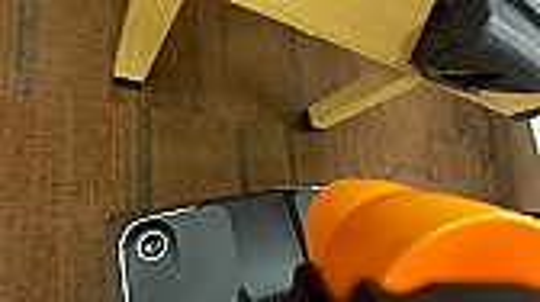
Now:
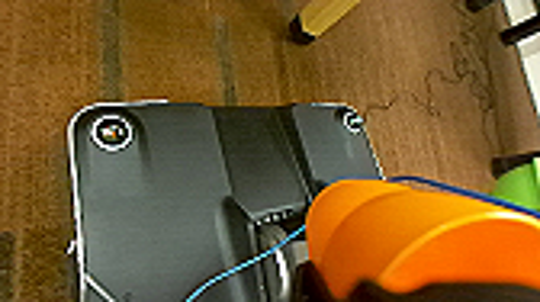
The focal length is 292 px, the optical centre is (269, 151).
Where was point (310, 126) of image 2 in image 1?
hidden
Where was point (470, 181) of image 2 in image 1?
hidden
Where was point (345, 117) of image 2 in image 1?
hidden
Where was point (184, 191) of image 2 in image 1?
[209, 287]
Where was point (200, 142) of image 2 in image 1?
[222, 242]
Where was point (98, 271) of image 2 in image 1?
out of view
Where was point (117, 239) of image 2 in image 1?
out of view
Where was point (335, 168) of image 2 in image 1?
hidden
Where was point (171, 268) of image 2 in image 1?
out of view
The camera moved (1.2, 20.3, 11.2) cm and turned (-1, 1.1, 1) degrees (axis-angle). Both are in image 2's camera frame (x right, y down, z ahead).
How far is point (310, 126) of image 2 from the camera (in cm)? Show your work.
Match in image 1: hidden, so can't triangulate
Depth by eye: about 67.6 cm
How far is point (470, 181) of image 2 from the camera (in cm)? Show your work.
Match in image 1: hidden, so can't triangulate
Depth by eye: about 157.5 cm
